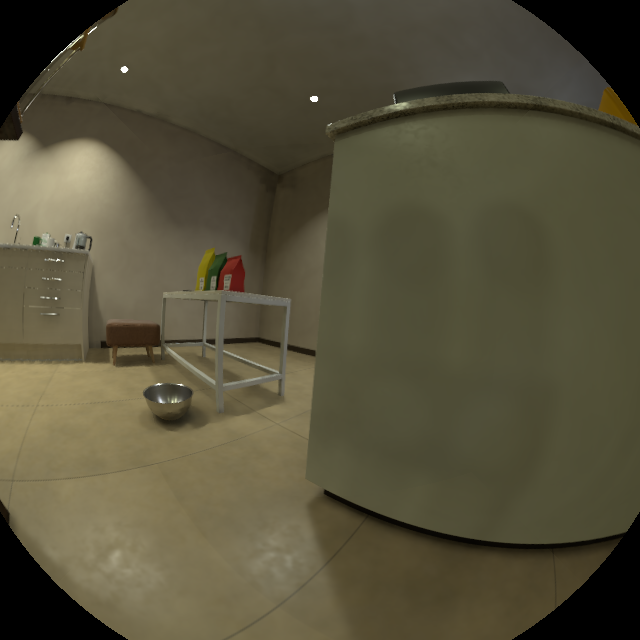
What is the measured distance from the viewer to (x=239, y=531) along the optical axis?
1.176 ft

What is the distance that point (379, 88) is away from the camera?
1.338 meters

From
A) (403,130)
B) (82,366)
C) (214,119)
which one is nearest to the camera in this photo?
(403,130)

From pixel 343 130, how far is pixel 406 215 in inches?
13.73

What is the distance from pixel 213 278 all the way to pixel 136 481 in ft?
3.564

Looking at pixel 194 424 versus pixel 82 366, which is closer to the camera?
pixel 194 424

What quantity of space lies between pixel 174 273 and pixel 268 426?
2225mm

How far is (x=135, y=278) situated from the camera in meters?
1.854

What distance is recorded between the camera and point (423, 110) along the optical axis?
334mm

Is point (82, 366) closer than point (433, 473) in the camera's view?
No

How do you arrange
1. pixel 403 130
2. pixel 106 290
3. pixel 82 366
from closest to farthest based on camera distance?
1. pixel 403 130
2. pixel 82 366
3. pixel 106 290

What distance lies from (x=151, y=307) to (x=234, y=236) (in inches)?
58.65

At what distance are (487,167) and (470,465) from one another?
57.8 cm

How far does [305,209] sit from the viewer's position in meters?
2.911

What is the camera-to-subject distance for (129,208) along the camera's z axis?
5.335ft

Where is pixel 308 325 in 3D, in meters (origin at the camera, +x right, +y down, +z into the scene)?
(-0.145, 0.069, 2.823)

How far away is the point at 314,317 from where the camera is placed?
2.770m

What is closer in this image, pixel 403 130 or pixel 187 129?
pixel 403 130

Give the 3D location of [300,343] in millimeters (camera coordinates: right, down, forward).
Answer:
(-253, 305, 2896)

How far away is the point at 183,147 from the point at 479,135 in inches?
127.90

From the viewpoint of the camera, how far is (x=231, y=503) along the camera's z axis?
0.453 meters

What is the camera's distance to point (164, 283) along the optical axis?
215.5 cm

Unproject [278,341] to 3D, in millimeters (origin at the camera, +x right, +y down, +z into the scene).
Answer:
(-588, 305, 3141)
